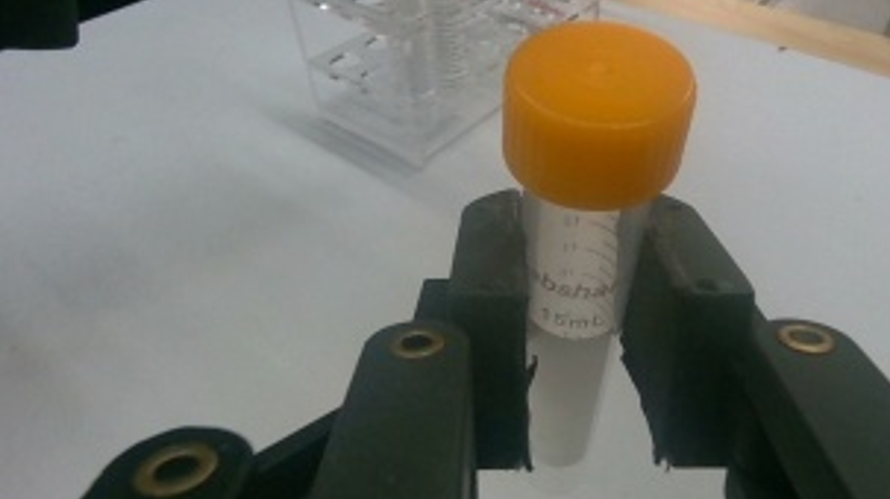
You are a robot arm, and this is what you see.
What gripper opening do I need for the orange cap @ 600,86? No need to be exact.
I'd put it at 0.02 m.
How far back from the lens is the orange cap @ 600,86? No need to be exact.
Roughly 0.06 m.
